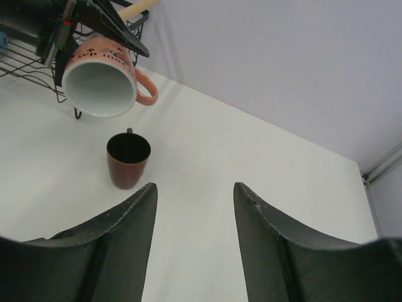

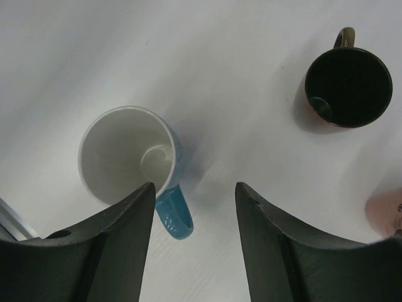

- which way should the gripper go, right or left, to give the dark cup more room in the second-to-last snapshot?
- right
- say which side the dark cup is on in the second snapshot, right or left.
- right
